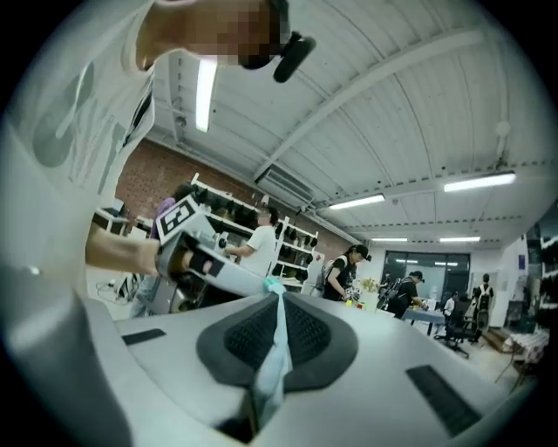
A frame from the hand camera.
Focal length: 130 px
What's the camera-distance offset of pixel 193,151 beyond pixel 209,132? No need to be exact.
Answer:
0.5 m.
How far back from the lens is pixel 336,138? No need to be exact.
Answer:
1.6 m.
What's the distance from my viewpoint to pixel 258,164? No need to be exact.
Answer:
2.8 m.
How distant is pixel 336,138 from pixel 377,145? No need to be exact.
Answer:
0.6 m.
Looking at this photo, what's the depth of pixel 377,145? No need to be exact.
Answer:
1.4 m.
